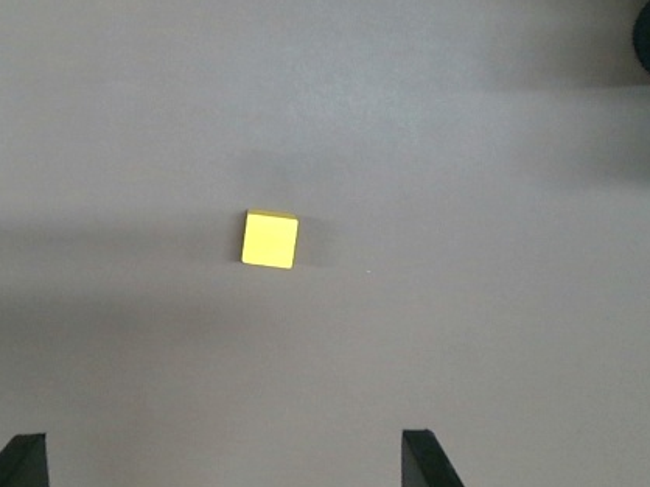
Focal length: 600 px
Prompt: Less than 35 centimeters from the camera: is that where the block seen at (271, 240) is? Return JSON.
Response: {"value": false}

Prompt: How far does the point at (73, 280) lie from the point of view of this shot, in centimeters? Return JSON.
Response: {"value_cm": 63}

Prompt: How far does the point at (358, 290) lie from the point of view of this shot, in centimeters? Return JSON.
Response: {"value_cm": 65}

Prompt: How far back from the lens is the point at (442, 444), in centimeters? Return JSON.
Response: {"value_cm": 69}

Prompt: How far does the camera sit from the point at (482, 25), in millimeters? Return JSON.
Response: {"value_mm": 617}

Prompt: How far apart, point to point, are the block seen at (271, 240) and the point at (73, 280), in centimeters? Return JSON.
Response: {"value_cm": 22}

